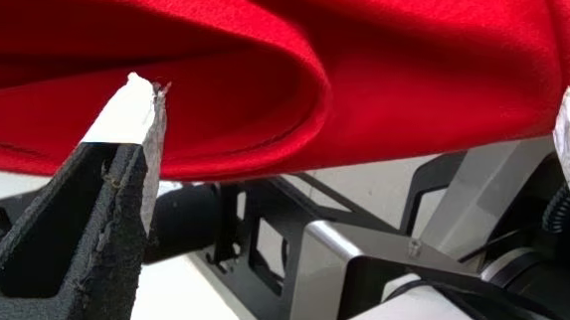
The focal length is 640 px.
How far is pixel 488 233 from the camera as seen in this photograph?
63.5 cm

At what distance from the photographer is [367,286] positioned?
464 mm

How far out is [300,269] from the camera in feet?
1.700

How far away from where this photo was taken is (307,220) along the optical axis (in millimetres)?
497

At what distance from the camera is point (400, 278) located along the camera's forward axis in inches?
17.33

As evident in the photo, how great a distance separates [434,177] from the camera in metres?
0.676

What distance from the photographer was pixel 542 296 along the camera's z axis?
0.459 m

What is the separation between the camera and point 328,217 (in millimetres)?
491

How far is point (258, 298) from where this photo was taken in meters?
0.586
